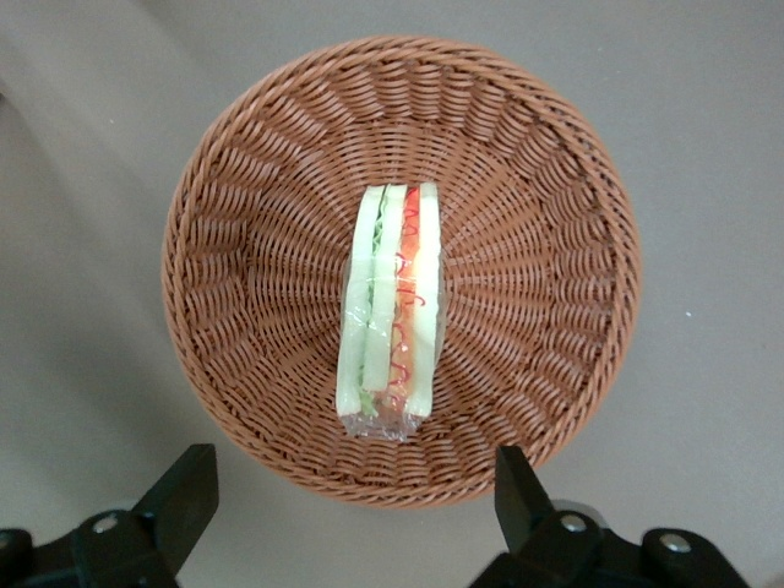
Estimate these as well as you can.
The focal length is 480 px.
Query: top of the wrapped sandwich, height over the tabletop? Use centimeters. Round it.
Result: 13
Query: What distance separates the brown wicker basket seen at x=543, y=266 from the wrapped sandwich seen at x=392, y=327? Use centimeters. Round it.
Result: 14
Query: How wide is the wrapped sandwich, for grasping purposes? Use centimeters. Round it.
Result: 5
